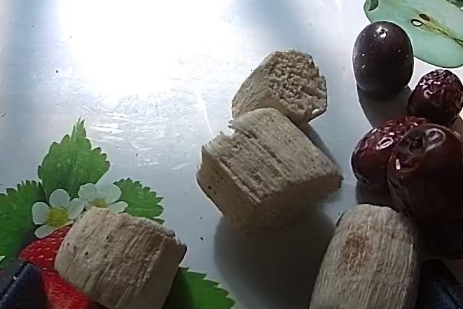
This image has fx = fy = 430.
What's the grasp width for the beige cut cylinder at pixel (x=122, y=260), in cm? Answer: 2.7 cm
